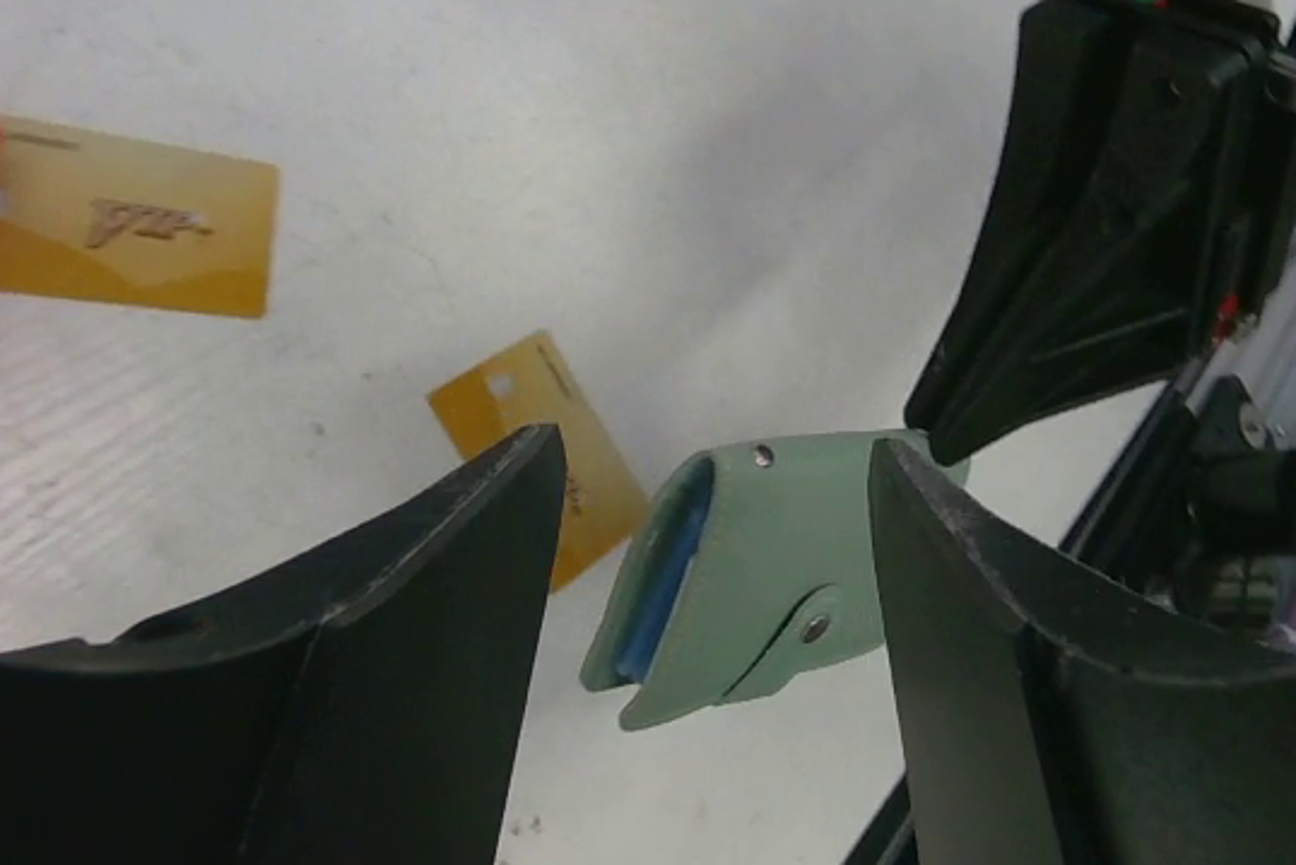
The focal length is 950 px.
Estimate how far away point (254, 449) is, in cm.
29.6
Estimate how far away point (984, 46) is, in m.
0.55
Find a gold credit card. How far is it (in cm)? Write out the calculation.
Position in the image: (87, 215)
Edge pixels: (114, 301), (132, 141)
Size in the image = √((132 − 114)² + (301 − 141)²) = 161 px
Actual size ≈ 5.1 cm
Depth = focal length × actual size ÷ size in the image = 950 × 5.1 ÷ 161 = 30.1 cm
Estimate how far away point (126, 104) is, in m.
0.29
